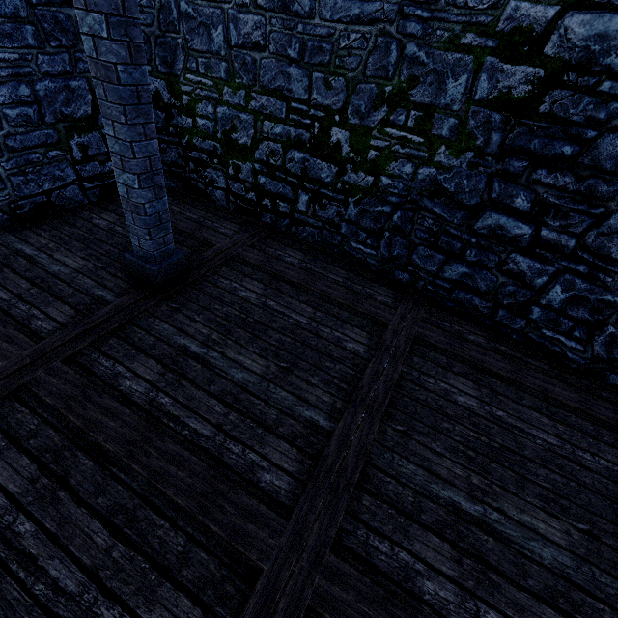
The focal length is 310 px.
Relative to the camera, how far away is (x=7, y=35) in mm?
3881

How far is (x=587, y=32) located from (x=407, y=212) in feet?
7.69

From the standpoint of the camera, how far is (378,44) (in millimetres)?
3742

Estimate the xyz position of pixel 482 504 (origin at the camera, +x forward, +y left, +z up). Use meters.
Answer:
(2.64, -1.48, -1.67)

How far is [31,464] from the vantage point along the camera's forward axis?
2377 millimetres

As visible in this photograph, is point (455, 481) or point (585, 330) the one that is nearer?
point (455, 481)

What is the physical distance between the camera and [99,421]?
2666mm

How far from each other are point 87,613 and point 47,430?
1391mm

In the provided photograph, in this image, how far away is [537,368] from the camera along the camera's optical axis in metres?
4.03

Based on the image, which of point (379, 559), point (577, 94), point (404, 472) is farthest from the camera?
point (577, 94)

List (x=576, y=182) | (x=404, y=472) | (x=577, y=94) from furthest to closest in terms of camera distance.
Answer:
1. (x=576, y=182)
2. (x=577, y=94)
3. (x=404, y=472)

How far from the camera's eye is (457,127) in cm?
380

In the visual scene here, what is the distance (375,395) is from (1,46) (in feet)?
20.5

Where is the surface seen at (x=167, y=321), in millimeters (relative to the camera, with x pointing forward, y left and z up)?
(3707, 1697, -145)

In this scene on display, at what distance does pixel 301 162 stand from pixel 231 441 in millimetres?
4229

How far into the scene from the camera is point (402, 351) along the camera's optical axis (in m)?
3.85

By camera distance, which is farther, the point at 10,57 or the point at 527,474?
the point at 10,57

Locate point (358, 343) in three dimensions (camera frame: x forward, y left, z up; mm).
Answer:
(3896, -627, -432)

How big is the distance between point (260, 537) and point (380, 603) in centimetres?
90

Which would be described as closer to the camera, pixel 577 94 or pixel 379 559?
pixel 379 559

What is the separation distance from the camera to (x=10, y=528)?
2080 millimetres

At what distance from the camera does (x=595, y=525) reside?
265 cm

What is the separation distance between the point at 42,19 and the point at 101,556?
20.4 feet
